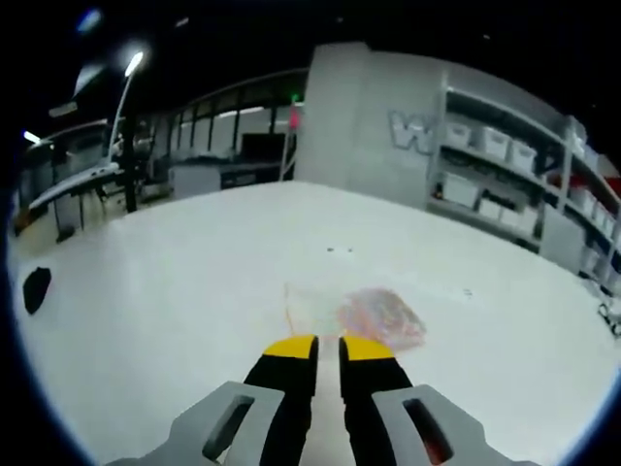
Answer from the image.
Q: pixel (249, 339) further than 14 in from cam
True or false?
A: false
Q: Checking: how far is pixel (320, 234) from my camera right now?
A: Estimated at 14.0 in.
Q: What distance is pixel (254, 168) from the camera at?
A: 65.1 in from the camera.
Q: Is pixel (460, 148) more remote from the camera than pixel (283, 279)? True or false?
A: true
